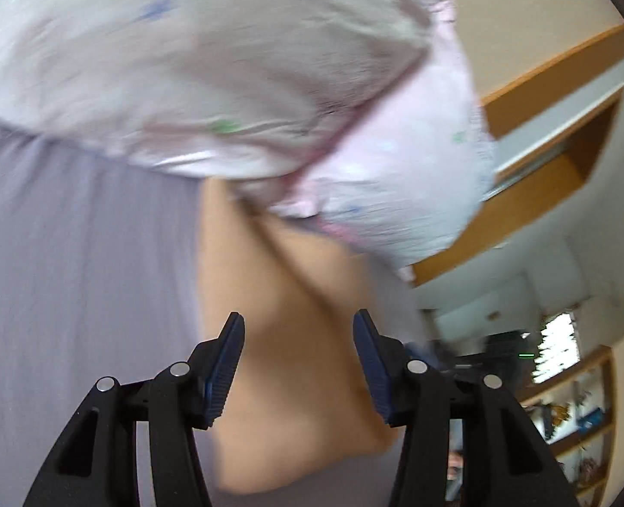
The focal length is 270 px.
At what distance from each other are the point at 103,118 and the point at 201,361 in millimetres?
175

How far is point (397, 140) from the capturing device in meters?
0.31

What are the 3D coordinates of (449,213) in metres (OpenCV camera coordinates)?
(0.252, -0.071, 0.437)

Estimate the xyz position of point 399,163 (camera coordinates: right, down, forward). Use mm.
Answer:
(117, -119, 328)

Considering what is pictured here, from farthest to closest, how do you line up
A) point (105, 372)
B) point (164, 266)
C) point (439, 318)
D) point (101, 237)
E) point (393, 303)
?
1. point (439, 318)
2. point (393, 303)
3. point (164, 266)
4. point (101, 237)
5. point (105, 372)

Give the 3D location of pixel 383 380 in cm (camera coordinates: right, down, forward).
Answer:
(2.3, 4.0, 7.5)

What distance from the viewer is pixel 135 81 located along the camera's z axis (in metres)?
0.12

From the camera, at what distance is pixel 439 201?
399mm

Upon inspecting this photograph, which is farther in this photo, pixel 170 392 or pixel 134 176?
pixel 134 176

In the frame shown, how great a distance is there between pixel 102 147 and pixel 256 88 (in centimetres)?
13.2

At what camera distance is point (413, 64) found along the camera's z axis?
0.27m

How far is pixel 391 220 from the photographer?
0.41 m

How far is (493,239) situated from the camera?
1450mm

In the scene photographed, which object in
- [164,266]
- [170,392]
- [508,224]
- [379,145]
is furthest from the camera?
[508,224]

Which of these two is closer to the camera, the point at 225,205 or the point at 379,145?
the point at 225,205

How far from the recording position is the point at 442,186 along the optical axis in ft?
1.24

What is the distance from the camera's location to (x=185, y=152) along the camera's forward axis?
19.5 centimetres

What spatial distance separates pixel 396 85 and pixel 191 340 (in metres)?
0.35

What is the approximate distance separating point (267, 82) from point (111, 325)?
0.21m

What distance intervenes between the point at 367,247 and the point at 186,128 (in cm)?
40.8

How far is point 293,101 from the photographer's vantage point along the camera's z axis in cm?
21.1

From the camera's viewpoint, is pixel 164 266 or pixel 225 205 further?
pixel 225 205

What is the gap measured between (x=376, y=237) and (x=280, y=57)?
1.154 feet
